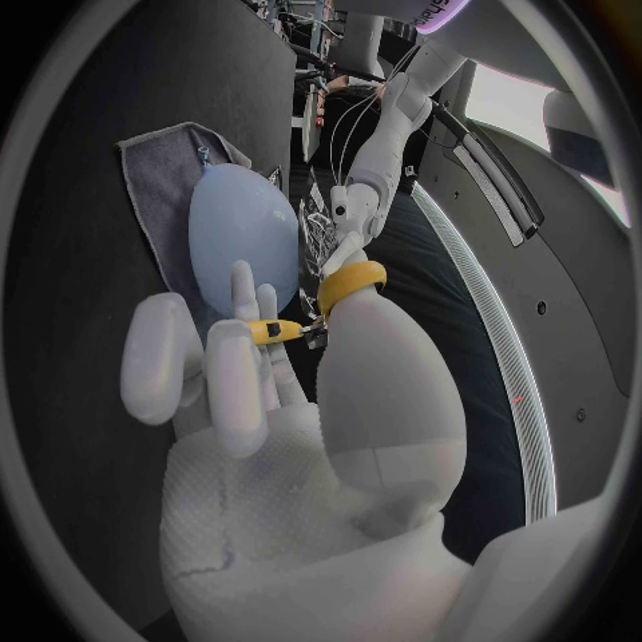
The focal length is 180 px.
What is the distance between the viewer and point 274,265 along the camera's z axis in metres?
0.207

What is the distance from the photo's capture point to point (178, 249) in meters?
0.197

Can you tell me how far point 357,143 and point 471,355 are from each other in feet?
8.173

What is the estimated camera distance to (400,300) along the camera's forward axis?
1100 mm

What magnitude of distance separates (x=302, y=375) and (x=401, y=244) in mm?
1344

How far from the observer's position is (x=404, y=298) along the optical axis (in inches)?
44.16

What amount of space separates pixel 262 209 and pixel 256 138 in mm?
316

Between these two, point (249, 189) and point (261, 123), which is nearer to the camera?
point (249, 189)

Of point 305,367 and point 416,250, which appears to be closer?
point 305,367

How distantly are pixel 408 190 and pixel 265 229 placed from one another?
312.8 centimetres

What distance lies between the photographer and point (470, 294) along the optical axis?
49.95 inches

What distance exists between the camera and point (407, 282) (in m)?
1.210

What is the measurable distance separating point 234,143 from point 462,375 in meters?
1.326

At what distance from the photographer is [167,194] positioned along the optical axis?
155mm

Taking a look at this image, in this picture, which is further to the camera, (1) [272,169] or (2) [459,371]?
(2) [459,371]

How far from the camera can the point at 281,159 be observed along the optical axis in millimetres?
571

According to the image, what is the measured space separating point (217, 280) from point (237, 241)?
1.77 inches

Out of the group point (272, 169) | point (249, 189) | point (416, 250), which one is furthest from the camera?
point (416, 250)

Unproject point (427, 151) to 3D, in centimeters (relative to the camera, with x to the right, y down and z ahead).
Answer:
(165.0, -200.5, 192.2)

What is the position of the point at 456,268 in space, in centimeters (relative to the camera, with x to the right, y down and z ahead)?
(140.1, -41.8, 144.7)

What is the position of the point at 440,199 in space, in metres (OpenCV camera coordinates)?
(1.535, -1.189, 1.719)

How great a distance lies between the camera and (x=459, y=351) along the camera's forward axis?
0.958 m

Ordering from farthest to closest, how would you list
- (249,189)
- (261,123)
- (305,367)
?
(305,367) > (261,123) > (249,189)
